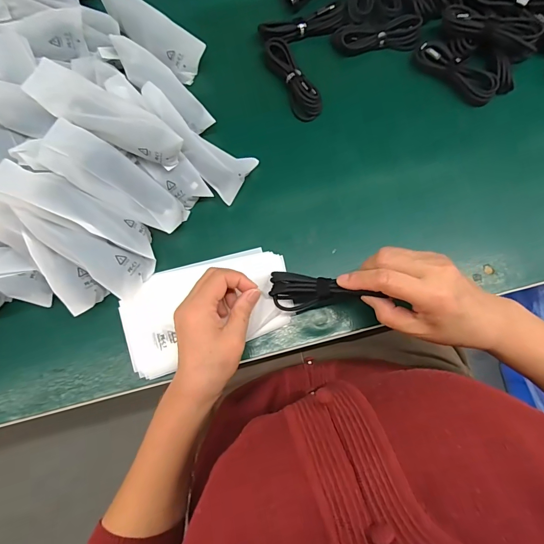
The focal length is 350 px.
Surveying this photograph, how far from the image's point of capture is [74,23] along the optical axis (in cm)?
40.7

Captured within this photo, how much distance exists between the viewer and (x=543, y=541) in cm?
15.7

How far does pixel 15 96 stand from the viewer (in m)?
0.344

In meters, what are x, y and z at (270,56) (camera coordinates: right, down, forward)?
(-0.002, -0.269, 0.433)

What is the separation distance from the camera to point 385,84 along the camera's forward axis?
0.440m

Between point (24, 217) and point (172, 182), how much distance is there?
0.150 metres

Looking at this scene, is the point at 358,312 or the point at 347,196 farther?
the point at 347,196

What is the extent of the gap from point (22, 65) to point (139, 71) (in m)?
0.118

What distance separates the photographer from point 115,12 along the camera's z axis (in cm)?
44.4

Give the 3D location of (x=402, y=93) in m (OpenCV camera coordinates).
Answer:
(0.163, -0.223, 0.435)

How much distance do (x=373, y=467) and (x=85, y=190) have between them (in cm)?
36.5

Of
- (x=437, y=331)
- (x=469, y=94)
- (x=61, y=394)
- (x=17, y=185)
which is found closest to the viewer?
(x=437, y=331)

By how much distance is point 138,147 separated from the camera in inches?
14.39

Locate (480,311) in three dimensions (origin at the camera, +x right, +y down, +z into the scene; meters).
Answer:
(0.175, 0.033, 0.294)

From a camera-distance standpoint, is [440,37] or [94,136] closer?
[94,136]

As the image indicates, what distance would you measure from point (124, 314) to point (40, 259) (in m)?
0.097

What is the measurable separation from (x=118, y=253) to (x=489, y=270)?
1.327 ft

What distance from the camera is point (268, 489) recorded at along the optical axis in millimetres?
205

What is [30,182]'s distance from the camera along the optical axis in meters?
0.334

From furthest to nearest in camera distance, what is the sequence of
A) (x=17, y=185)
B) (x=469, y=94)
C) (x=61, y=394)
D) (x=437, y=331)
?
(x=469, y=94) → (x=61, y=394) → (x=17, y=185) → (x=437, y=331)

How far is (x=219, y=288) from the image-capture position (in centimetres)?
31.8

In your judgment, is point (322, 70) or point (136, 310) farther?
point (322, 70)

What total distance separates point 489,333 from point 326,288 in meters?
0.140
